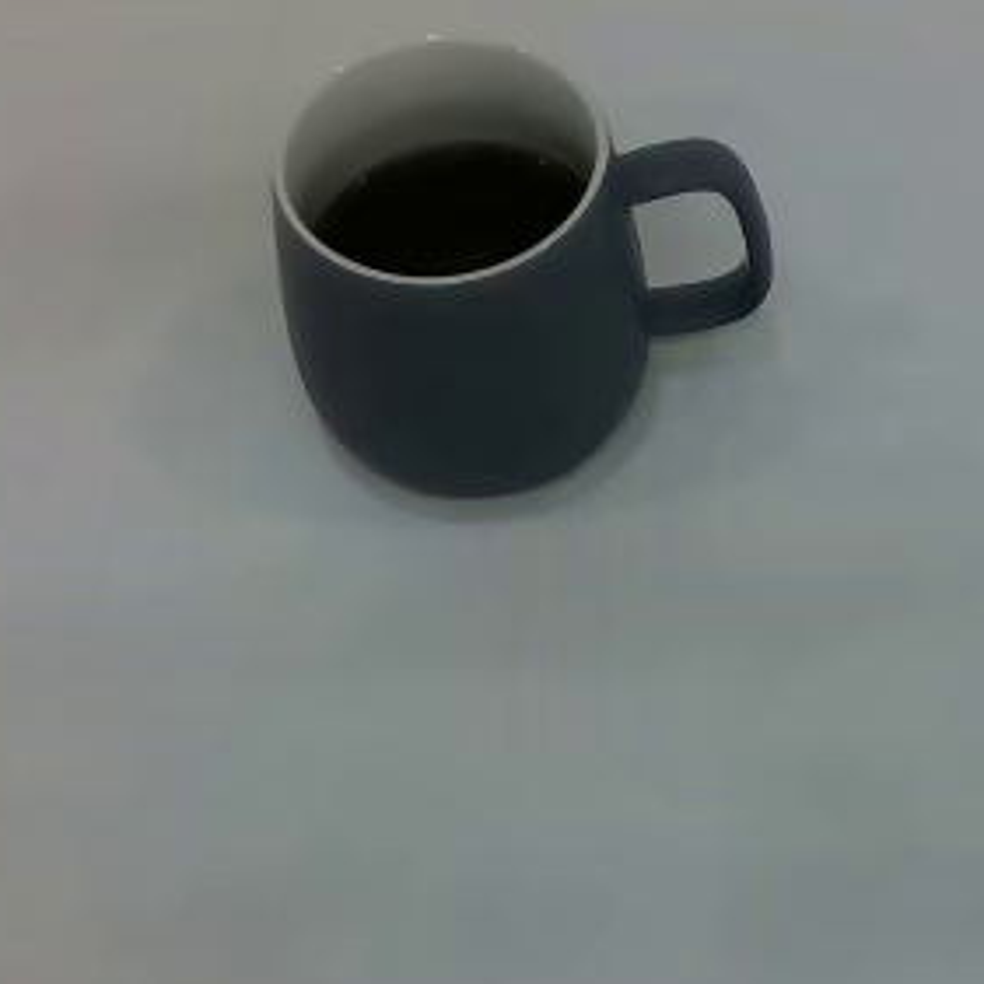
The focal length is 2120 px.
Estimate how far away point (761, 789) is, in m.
0.529
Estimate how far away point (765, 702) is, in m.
0.541
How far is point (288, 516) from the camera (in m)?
0.573
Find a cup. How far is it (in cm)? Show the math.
Pixel: (449, 351)
Endpoints: (340, 78), (632, 404)
Span in pixels = √((632 − 340)² + (404 − 78)²) = 438 px
Actual span ≈ 11.3 cm
Depth = focal length × actual span / span in pixels = 2120 × 11.3 / 438 = 54.7 cm
